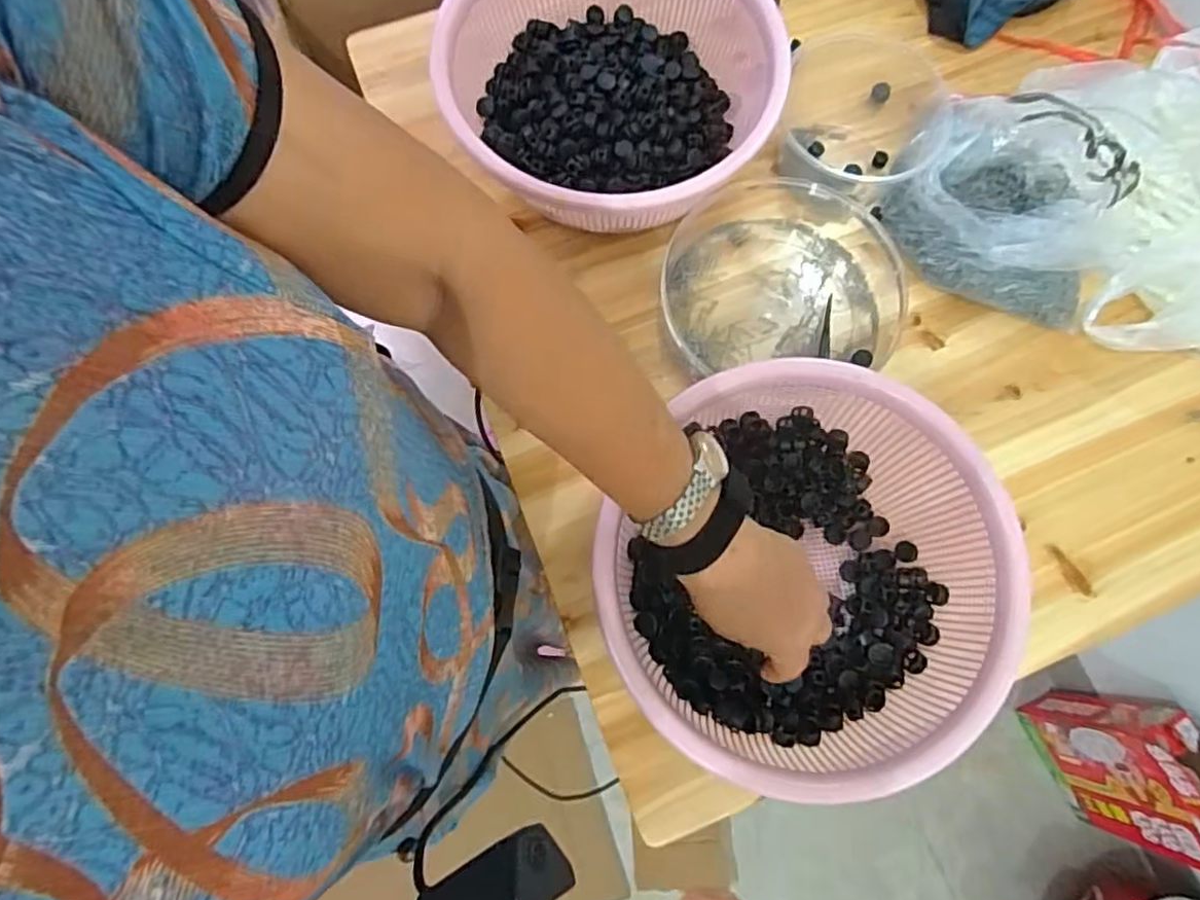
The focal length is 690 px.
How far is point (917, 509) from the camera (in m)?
0.44
